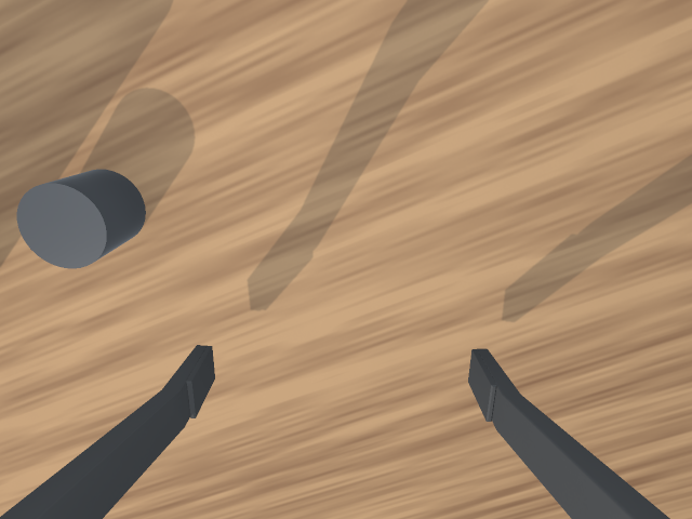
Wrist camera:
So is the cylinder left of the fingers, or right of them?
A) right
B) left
B

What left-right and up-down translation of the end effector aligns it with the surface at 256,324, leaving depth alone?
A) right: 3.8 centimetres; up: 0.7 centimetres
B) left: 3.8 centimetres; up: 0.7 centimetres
B

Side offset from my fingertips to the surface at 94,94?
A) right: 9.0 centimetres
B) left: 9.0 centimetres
B

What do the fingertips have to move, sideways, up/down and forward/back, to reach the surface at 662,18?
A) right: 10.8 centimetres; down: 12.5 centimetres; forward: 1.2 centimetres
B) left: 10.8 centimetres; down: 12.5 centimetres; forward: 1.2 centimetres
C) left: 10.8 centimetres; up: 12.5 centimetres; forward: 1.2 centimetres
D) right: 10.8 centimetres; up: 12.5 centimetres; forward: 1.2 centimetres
D

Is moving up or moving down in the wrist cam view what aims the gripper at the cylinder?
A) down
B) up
B

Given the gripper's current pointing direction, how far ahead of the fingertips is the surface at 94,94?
1.8 centimetres

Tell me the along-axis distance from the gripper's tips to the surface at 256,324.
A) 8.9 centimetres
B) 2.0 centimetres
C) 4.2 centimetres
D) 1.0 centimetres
B

